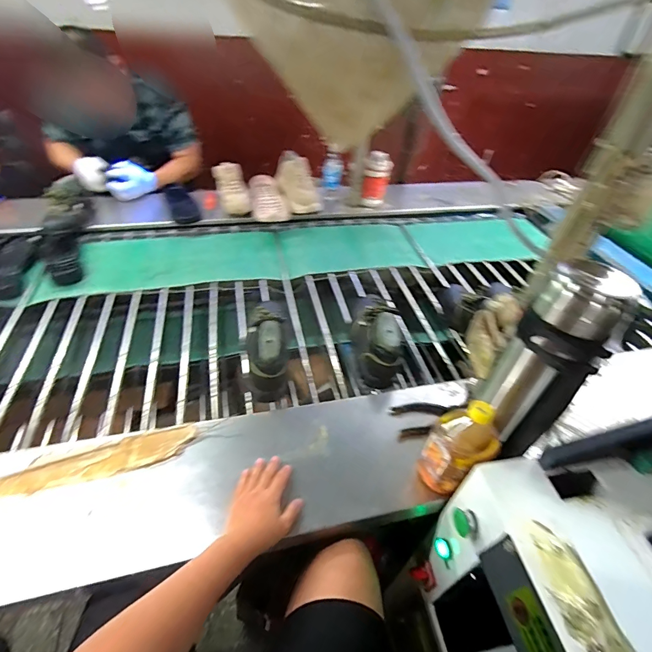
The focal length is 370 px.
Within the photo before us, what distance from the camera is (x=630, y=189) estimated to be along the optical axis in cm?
47.7

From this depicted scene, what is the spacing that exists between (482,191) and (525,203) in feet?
0.703

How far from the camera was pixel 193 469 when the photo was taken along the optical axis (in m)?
0.677

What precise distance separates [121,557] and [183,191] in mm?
1404

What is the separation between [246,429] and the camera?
28.62 inches

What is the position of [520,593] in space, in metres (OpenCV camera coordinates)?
(0.244, 0.336, 0.468)

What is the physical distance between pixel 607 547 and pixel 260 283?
3.241 feet

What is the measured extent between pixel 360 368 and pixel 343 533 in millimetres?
376

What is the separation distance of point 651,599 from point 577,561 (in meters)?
0.080

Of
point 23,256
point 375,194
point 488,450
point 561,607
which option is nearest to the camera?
point 561,607

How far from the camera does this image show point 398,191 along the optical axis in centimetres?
191.6

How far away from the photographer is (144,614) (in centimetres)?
42.0

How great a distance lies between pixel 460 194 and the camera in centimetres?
185.6

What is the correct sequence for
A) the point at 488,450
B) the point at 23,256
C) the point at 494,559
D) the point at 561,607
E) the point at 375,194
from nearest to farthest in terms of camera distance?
1. the point at 561,607
2. the point at 494,559
3. the point at 488,450
4. the point at 23,256
5. the point at 375,194

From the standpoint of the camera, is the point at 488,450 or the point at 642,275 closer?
the point at 488,450

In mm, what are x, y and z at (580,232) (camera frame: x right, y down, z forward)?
(362, -132, 528)

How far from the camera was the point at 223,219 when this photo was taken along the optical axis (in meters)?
1.418

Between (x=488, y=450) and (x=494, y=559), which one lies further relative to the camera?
(x=488, y=450)

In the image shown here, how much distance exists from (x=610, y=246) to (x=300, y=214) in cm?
121.1

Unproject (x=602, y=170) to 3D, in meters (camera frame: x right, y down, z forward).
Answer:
(0.356, -0.200, 0.479)

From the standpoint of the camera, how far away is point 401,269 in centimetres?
130.1

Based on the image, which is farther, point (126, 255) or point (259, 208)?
point (259, 208)

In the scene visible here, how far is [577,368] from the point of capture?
50.0 cm
